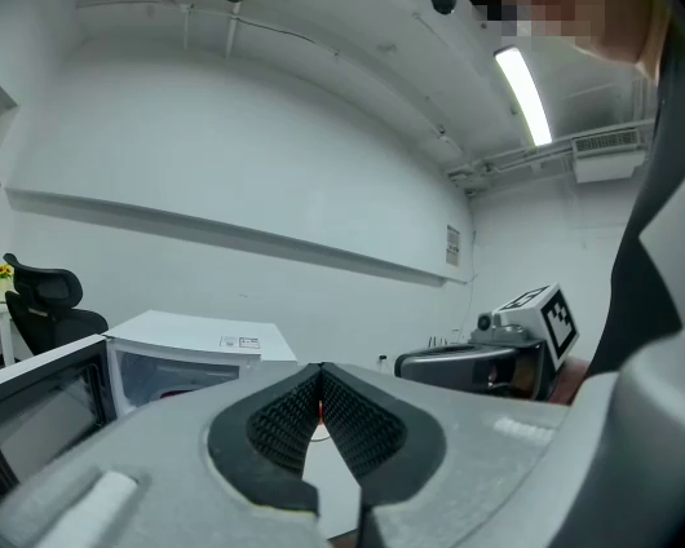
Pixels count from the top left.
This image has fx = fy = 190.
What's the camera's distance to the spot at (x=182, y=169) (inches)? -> around 38.3 in
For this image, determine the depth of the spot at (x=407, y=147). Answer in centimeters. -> around 218.9 cm
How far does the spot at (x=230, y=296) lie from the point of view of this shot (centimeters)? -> around 131.2 cm
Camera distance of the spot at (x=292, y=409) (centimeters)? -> around 8.0 cm
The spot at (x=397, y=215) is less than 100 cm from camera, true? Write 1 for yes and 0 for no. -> 0
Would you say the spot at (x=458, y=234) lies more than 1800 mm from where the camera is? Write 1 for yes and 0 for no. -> 1
